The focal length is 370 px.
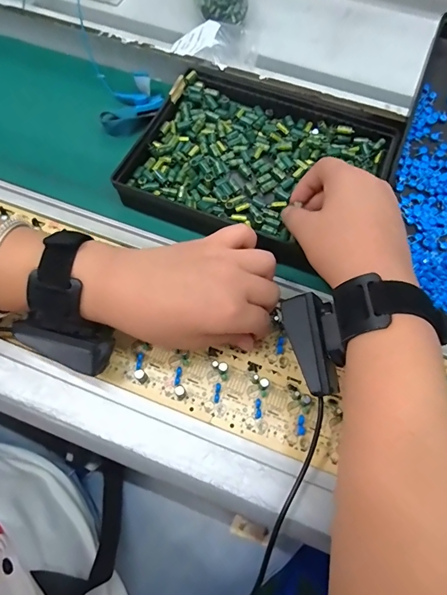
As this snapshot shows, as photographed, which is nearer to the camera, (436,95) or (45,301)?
(45,301)

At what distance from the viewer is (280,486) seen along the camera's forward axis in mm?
266

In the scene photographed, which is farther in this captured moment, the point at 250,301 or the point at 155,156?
the point at 155,156

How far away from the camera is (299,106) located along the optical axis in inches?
14.93

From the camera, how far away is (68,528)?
34.2cm

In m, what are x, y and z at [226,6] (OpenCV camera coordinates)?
(0.004, -0.474, 0.607)

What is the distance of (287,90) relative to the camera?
0.38m

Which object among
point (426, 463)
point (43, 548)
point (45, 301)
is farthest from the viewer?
point (43, 548)

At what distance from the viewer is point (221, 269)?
0.26 metres

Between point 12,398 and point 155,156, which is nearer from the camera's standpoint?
point 12,398

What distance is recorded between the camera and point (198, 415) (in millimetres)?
297

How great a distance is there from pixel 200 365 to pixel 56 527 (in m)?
0.20

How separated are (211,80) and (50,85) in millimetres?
210

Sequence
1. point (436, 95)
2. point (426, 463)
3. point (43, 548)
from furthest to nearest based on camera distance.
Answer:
point (436, 95) → point (43, 548) → point (426, 463)

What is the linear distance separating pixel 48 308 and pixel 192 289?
9.6cm

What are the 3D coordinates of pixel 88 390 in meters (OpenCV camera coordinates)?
(-0.107, 0.074, 0.295)

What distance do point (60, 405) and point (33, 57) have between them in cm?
41.6

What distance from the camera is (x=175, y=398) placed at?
0.991 feet

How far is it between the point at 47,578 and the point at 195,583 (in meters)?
0.15

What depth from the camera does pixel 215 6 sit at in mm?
605

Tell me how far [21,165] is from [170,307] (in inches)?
13.43

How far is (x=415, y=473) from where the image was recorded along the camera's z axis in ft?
0.58

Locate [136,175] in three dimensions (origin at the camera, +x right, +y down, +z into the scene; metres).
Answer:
(-0.082, -0.115, 0.352)
